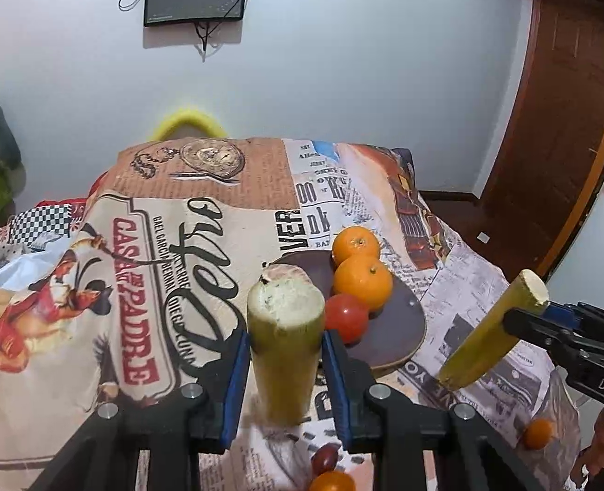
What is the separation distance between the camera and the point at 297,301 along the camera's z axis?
0.108 meters

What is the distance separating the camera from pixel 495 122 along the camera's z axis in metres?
1.634

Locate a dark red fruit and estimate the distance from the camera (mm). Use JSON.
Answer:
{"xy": [324, 457], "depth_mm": 172}

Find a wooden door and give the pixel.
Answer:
(566, 127)

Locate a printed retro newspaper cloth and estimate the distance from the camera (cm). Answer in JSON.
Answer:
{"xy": [139, 290], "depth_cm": 28.8}

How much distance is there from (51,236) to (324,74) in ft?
4.067

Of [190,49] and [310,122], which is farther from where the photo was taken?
[310,122]

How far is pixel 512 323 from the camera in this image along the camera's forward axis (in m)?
0.144

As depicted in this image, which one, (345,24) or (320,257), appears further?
(345,24)

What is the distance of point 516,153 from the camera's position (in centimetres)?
154.5

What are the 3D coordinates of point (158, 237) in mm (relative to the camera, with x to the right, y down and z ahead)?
(-196, -13, 355)

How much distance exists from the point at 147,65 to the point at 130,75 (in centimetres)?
8.4

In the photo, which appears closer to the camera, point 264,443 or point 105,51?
point 264,443

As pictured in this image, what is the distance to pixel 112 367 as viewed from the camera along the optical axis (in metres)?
0.190

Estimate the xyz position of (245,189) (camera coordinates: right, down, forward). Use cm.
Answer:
(-9.6, -9.7, 47.9)

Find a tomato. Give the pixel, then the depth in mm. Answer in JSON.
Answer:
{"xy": [345, 318], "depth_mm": 252}

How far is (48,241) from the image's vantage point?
0.478 meters

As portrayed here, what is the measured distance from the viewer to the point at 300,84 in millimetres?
1161

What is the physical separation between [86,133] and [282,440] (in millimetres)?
1366

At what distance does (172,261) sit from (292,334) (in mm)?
275

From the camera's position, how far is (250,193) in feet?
1.557
